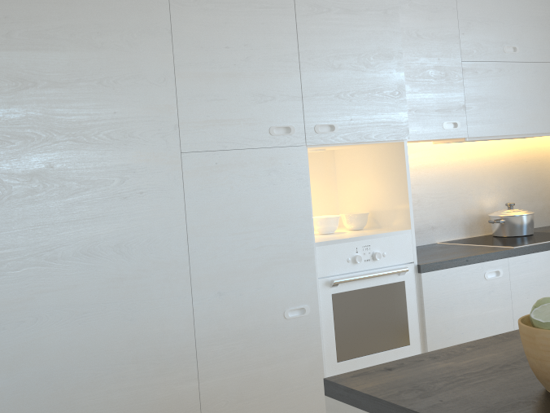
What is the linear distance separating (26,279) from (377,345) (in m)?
1.64

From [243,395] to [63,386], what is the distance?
0.75m

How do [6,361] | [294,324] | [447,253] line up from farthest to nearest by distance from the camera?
1. [447,253]
2. [294,324]
3. [6,361]

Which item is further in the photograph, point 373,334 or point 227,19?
point 373,334

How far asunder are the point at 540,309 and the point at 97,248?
1.66 meters

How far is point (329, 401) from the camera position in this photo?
67.5 inches

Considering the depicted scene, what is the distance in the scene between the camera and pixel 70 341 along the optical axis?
261 cm

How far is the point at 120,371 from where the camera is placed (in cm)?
271

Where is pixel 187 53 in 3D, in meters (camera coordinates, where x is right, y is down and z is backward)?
(-0.35, -0.62, -2.85)

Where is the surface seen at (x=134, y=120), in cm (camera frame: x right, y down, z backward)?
(-54, -33, -274)

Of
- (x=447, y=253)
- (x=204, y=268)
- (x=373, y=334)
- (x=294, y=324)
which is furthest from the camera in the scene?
(x=447, y=253)

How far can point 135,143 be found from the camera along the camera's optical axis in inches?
108

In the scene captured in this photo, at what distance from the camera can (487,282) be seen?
3.73m

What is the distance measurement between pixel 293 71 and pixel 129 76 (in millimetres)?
756

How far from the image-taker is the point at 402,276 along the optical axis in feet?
11.4

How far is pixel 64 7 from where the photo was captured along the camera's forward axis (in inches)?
102

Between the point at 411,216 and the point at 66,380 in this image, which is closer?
the point at 66,380

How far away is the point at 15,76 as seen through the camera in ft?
8.20

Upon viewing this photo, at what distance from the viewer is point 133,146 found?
8.98ft

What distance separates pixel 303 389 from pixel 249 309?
1.45 feet

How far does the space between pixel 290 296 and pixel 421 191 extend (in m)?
1.50

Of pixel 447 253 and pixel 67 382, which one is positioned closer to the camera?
pixel 67 382

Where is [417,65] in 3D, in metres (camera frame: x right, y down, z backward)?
(0.75, -0.74, -3.77)
